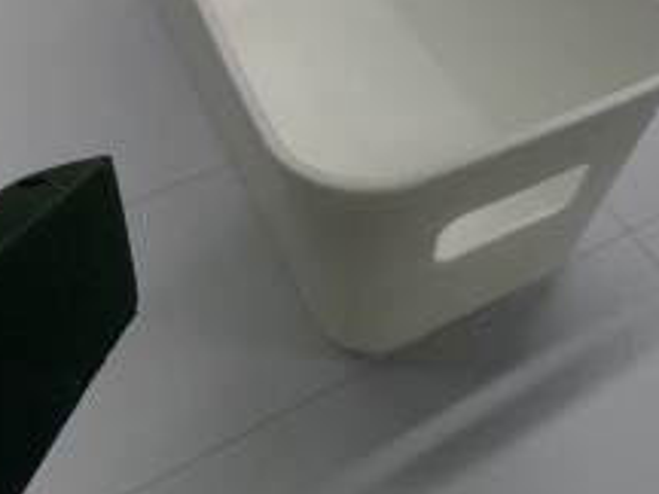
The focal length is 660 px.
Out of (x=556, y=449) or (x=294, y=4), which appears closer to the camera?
(x=556, y=449)

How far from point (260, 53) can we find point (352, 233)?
162mm

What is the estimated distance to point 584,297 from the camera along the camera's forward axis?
20.7 centimetres

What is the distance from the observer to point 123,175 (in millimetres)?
247

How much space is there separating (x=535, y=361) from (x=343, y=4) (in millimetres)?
173

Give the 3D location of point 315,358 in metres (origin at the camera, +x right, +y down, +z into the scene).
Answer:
(-0.004, 0.034, 0.204)

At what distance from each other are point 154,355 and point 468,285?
98 mm

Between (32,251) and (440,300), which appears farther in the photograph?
(440,300)

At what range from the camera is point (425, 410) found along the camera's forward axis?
193mm

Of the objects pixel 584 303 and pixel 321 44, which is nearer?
pixel 584 303

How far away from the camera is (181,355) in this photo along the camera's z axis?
0.208 m

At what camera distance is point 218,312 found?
215 mm

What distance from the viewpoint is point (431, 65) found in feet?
0.855

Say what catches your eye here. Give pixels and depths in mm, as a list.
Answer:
- white bin (477,199): 133 mm

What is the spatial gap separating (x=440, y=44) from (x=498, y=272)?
0.379 feet

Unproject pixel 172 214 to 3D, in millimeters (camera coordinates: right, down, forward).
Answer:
(-53, -11, 236)

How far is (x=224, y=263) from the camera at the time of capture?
0.224 m

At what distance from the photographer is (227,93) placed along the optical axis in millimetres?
163
